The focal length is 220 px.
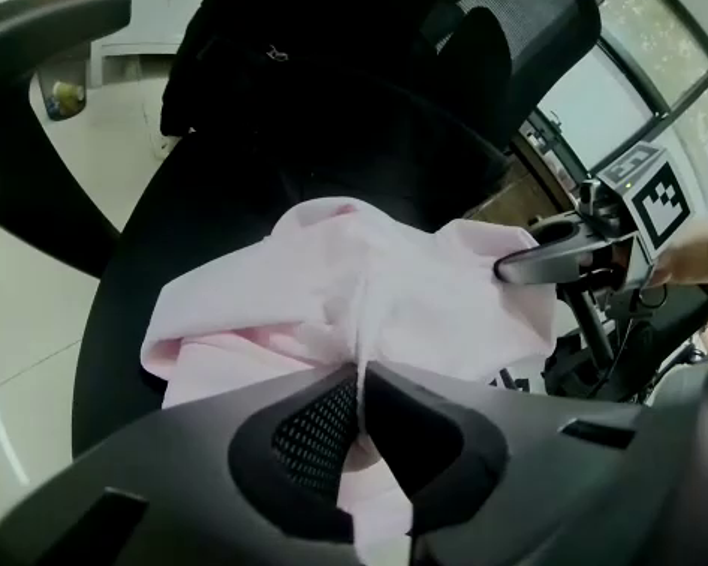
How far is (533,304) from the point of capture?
0.167 m

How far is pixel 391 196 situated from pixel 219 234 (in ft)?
0.729

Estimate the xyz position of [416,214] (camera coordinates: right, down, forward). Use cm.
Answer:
(9.8, -10.4, 33.0)

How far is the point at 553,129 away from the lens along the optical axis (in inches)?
41.64

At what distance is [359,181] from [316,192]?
0.195ft

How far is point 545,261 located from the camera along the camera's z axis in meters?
0.151

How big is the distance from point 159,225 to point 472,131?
384 mm

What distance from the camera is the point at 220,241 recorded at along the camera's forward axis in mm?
185

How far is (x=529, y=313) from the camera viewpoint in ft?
0.546

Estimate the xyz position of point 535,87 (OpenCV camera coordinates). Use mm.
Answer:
(294, -304, 217)

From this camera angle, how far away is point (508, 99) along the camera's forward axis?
9.03 inches

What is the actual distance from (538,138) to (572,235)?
1.506m

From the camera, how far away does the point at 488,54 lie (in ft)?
0.583

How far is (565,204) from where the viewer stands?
2.463 ft

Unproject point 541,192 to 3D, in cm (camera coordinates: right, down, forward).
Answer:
(87.7, -39.5, 80.9)

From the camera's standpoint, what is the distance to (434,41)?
0.529 feet
